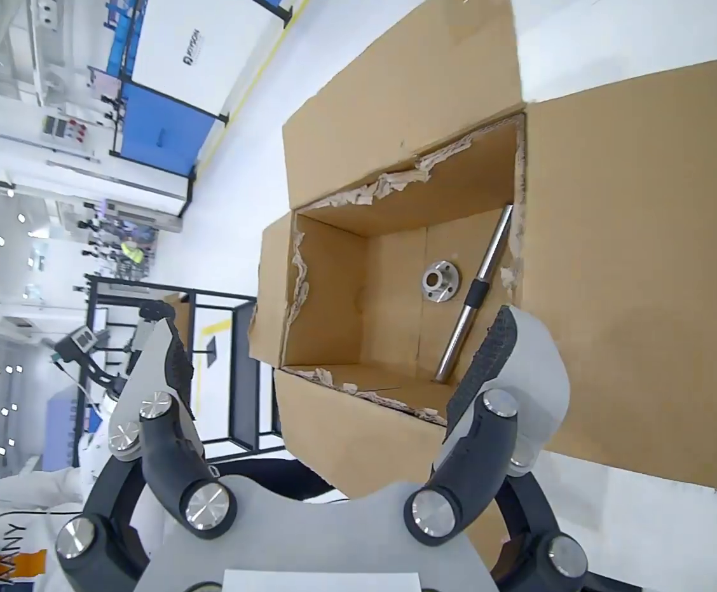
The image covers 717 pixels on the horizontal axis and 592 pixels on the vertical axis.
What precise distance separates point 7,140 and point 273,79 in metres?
2.949

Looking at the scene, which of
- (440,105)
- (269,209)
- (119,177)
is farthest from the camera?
(119,177)

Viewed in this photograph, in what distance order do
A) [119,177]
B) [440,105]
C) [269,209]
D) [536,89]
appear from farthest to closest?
[119,177]
[269,209]
[536,89]
[440,105]

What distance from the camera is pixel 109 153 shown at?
3400mm

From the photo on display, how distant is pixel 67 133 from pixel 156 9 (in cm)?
191.9

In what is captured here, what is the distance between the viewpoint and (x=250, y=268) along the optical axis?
8.225ft

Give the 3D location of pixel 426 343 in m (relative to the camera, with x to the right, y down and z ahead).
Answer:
(0.089, 0.066, 0.435)

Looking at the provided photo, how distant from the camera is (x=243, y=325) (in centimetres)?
165.0

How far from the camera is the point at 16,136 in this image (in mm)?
2698

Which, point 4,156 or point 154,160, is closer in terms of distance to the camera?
point 4,156

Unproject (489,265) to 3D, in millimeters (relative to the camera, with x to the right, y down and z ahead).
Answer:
(152, -37, 373)

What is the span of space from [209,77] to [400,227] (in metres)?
3.604

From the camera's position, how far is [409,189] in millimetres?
331

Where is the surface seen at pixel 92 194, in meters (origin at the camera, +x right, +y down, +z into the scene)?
(-3.452, -1.325, 3.556)

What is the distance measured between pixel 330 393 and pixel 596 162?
298 millimetres

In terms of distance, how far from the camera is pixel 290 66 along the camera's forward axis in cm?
235.8

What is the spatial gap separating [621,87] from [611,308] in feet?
0.425

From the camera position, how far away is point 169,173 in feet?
13.000

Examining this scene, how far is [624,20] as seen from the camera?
292 millimetres

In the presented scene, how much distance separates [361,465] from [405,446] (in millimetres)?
70

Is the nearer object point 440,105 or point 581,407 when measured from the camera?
point 581,407

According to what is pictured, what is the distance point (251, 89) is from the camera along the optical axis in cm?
291.0

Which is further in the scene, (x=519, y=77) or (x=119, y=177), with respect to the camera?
(x=119, y=177)
